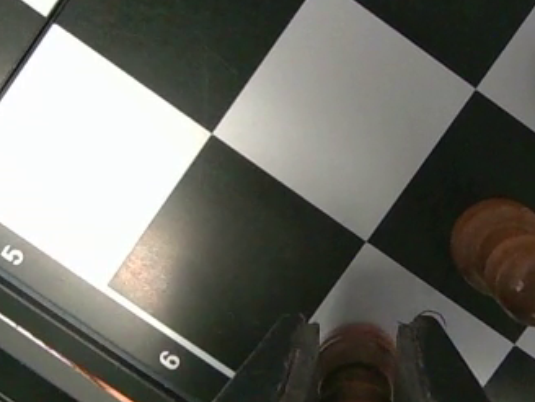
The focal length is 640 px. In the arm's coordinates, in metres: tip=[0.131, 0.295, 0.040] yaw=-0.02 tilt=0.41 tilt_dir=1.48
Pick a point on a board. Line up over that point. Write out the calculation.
Board: pixel (322, 89)
Going straight down, the gripper lands at: (363, 355)
Gap right in the image ≈ -0.007 m
Gap up in the image ≈ 0.040 m
Image right, in the arm's axes = (cos(yaw), sin(yaw)) = (cos(-0.02), sin(-0.02)) = (1.000, -0.020)
Image up, in the arm's axes = (-sin(yaw), cos(yaw)) = (0.020, 1.000)
Move = gap right · image right + gap up · image up = -0.007 · (1.000, -0.020) + 0.040 · (0.020, 1.000) = (-0.006, 0.040) m
Goal = tip + move = (0.131, 0.295) + (-0.006, 0.040) = (0.125, 0.335) m
Distance to move = √((-0.006)² + 0.040²) = 0.040 m
Lined up already (within 0.02 m)? 0.040 ≥ 0.02, so no
